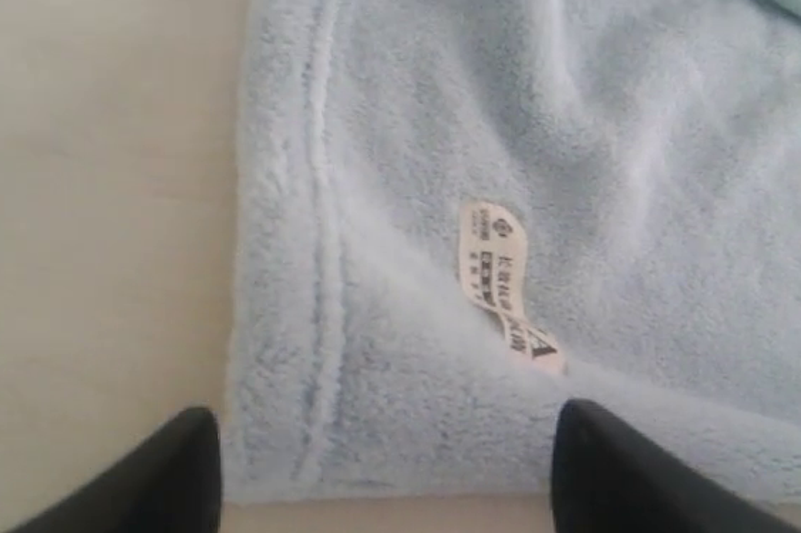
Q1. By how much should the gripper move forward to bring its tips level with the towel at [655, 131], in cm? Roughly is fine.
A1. The forward distance from the fingertips along the tool axis to the towel at [655, 131] is 13 cm.

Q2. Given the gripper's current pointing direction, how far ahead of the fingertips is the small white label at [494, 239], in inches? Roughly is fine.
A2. The forward distance from the fingertips along the tool axis to the small white label at [494, 239] is 4 in.

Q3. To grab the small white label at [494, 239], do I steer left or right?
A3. The side of the gripper that the small white label at [494, 239] is on is the right.

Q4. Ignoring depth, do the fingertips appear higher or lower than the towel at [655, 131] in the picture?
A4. The fingertips are lower in the picture.

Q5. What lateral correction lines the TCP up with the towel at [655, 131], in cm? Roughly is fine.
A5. The TCP must translate sideways to align with the towel at [655, 131], by 8 cm to the right.

